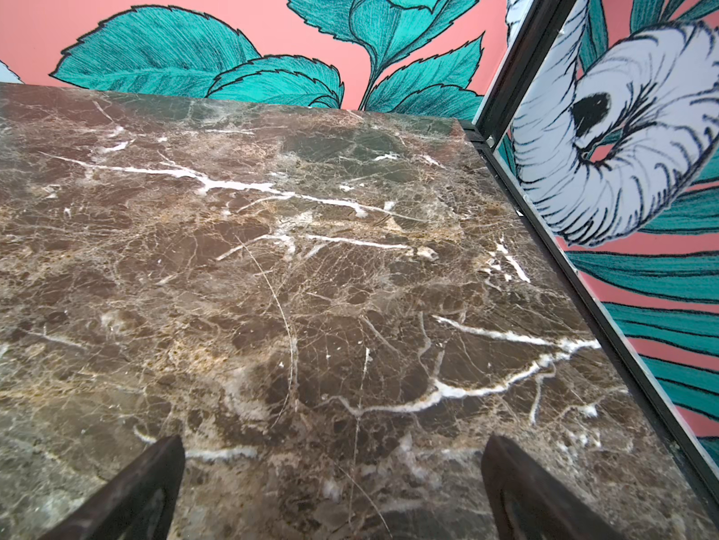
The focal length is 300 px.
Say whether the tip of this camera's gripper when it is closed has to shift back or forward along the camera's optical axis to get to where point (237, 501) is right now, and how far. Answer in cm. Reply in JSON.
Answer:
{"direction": "forward", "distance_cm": 3.7}

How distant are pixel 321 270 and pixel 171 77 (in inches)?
12.65

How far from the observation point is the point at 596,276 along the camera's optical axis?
32.4 centimetres

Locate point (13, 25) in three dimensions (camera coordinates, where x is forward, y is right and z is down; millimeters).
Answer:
(289, -359, -238)

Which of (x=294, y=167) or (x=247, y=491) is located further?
(x=294, y=167)

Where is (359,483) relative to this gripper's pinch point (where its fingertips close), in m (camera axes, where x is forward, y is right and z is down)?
(0.051, 0.010, 0.043)

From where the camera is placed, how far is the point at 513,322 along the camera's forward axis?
0.222 meters

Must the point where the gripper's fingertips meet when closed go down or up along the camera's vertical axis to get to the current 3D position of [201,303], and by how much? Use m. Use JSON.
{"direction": "up", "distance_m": 0.033}

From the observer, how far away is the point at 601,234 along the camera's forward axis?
0.320 m

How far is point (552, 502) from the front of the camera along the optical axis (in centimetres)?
6.7

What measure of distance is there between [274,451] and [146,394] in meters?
0.073

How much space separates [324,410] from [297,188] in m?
0.179

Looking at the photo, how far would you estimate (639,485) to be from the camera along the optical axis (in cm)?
17.2

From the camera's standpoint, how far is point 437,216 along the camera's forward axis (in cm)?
27.9

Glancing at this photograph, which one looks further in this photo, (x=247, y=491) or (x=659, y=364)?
(x=659, y=364)

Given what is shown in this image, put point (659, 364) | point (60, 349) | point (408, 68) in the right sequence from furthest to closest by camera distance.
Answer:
point (408, 68) > point (659, 364) > point (60, 349)

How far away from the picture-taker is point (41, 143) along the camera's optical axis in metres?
0.243

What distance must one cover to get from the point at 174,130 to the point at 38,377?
233 millimetres

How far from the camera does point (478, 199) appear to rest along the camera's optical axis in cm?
30.7

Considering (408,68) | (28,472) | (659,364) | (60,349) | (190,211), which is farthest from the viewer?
(408,68)

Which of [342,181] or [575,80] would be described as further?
[575,80]

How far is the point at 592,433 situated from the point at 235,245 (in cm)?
24.9

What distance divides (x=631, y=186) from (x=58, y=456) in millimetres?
442

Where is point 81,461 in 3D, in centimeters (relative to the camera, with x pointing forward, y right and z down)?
(12.4, -12.8, 8.2)

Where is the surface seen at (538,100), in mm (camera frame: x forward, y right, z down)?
(395, 213, -191)

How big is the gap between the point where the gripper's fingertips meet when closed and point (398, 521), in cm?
7.6

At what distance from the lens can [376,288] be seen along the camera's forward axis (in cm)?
21.7
